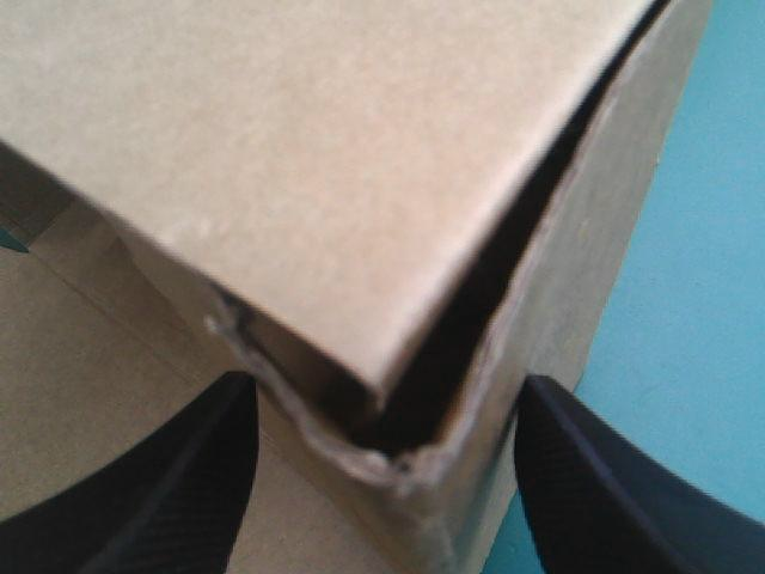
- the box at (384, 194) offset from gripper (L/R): left: 0.001 m
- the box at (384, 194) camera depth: 0.074 m
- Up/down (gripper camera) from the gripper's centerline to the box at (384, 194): up
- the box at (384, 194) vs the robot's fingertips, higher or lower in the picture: higher
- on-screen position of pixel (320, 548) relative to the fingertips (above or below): below
